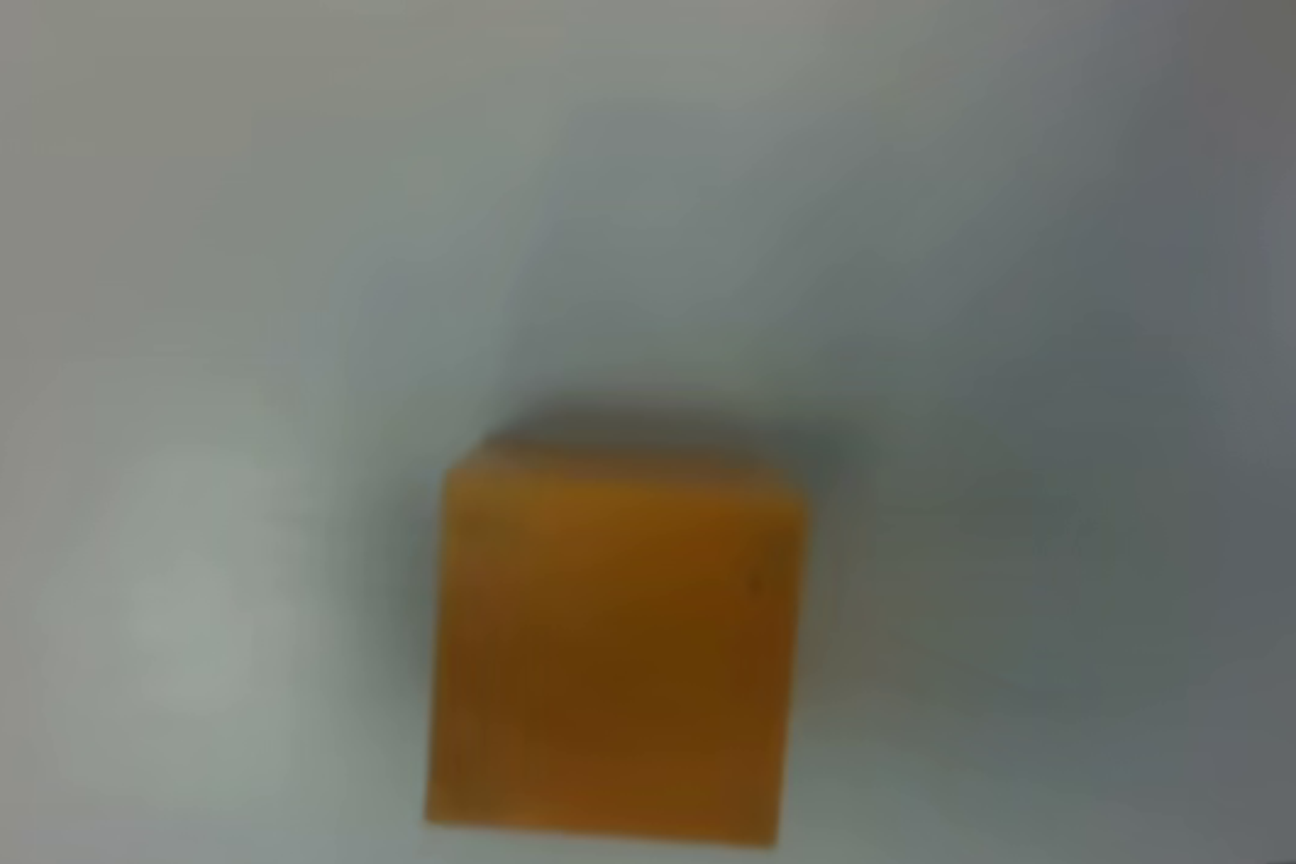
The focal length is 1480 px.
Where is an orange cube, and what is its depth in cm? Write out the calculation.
Pixel: (613, 645)
Opposite edges: (436, 620), (796, 646)
Span in pixels = sqrt((796 - 436)^2 + (646 - 620)^2) = 361 px
Physical span ≈ 4.0 cm
Depth = focal length * physical span / span in pixels = 1480 * 4.0 / 361 = 16.4 cm
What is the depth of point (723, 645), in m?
0.17
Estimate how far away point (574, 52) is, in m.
0.21
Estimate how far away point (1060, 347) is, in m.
0.21
